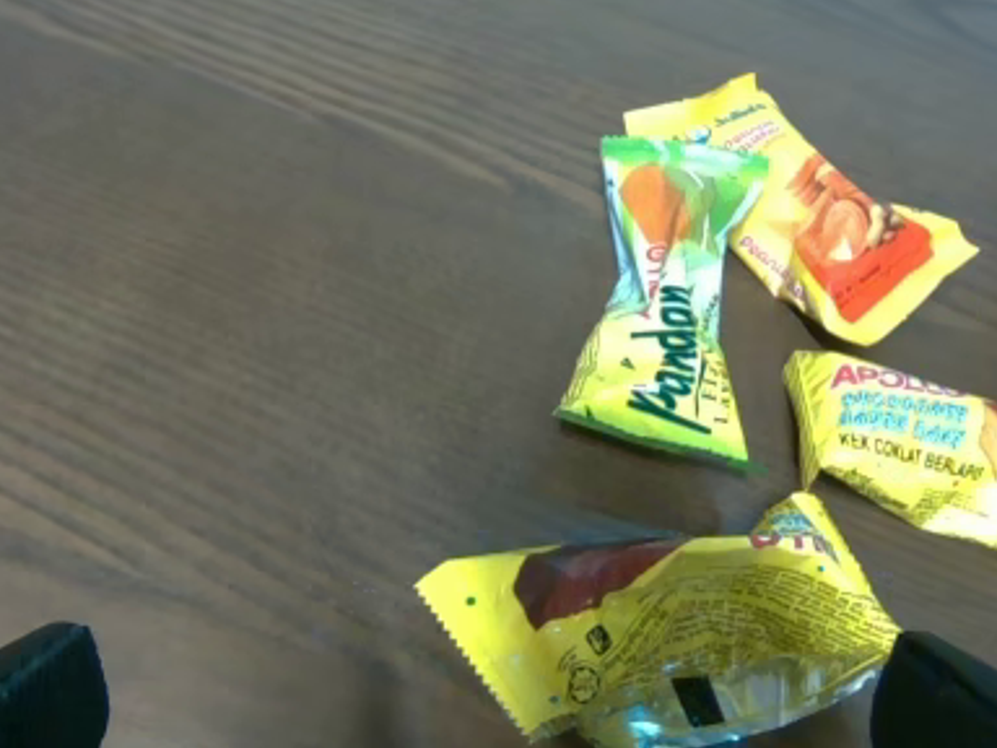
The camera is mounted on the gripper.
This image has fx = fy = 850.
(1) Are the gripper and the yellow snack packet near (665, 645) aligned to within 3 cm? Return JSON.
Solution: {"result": false}
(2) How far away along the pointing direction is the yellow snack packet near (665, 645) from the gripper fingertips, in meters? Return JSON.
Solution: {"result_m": 0.067}
